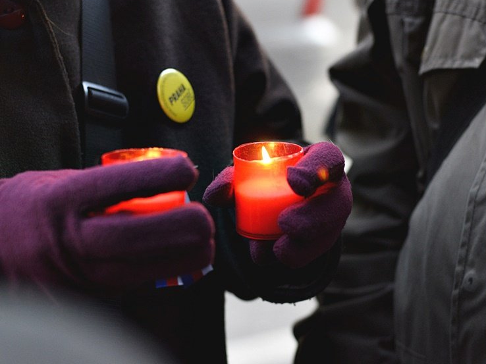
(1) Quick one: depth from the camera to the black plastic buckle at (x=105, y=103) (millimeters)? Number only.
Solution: 817
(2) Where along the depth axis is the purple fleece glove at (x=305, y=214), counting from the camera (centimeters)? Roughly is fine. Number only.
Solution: 70
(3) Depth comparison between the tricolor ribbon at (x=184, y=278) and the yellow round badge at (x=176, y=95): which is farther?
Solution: yellow round badge
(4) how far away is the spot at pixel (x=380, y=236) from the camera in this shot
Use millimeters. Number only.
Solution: 1114
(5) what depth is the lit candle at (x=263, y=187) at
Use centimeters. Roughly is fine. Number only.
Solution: 70
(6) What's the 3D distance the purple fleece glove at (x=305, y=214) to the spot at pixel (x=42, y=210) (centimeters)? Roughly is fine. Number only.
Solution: 19
